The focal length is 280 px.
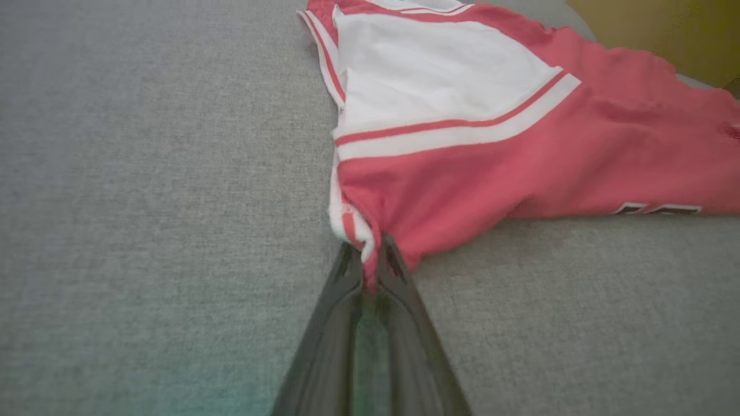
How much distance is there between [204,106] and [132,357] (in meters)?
0.103

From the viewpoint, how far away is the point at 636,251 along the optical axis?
0.130 meters

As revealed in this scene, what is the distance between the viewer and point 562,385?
0.093m

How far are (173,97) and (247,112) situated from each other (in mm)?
34

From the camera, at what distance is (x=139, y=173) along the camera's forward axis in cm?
10.1

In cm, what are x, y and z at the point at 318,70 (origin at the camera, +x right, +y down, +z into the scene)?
(-2.9, -8.4, 15.6)

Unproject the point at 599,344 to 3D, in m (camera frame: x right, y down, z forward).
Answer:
(0.087, 0.047, 0.103)

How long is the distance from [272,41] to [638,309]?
0.231 metres

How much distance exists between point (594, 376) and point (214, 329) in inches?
5.08

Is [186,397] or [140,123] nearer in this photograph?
[186,397]

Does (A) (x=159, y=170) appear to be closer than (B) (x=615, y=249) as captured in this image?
Yes

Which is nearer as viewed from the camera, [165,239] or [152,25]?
[165,239]

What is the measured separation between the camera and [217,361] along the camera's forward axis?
0.077 m

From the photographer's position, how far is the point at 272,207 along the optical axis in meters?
0.104

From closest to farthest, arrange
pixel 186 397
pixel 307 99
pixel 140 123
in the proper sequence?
pixel 186 397 → pixel 140 123 → pixel 307 99

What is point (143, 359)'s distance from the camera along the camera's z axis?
0.073m

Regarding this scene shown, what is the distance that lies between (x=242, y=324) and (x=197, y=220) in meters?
0.040

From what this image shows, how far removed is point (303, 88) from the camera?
0.473ft

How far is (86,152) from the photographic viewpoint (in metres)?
0.101

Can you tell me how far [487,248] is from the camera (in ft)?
0.373

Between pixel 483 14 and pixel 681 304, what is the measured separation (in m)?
0.249

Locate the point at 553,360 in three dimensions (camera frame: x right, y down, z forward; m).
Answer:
(0.065, 0.050, 0.097)

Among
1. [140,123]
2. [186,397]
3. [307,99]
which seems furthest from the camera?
[307,99]
